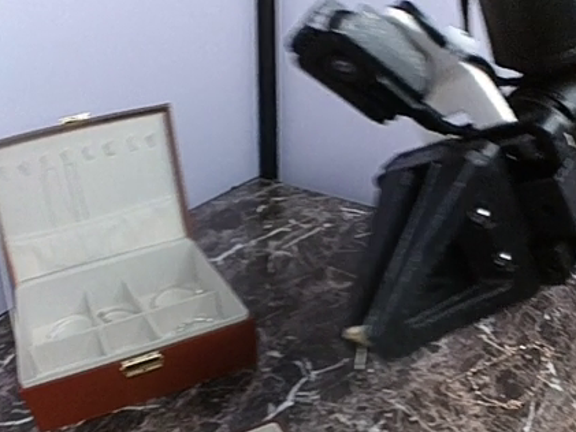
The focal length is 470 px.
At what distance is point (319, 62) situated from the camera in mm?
179

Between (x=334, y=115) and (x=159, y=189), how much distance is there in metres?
0.43

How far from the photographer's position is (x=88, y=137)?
0.51 meters

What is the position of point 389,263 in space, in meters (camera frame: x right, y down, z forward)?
(0.038, 0.018, 0.174)

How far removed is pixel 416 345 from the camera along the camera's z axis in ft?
0.54

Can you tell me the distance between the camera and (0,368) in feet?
1.43

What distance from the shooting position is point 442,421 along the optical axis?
38.2cm

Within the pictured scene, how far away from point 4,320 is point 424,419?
0.50 meters

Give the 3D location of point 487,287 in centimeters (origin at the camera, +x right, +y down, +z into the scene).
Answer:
(7.9, 2.7, 17.3)

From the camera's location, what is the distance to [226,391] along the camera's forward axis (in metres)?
0.42

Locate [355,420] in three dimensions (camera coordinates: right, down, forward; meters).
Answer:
(0.060, 0.182, 0.388)

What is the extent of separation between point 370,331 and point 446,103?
100mm

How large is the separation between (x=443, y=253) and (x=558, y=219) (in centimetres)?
4.9

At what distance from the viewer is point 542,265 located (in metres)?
0.17

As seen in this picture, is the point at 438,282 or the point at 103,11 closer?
the point at 438,282

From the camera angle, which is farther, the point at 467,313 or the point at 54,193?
the point at 54,193

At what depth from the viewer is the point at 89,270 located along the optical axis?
51.1cm

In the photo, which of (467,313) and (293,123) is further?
(293,123)

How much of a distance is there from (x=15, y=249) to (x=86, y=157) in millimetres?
136

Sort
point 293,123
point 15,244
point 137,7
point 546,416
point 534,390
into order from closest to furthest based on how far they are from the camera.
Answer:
point 546,416 → point 534,390 → point 15,244 → point 137,7 → point 293,123

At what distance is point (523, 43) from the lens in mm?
203

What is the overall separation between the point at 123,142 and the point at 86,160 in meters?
0.05

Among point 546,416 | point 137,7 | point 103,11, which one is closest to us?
point 546,416
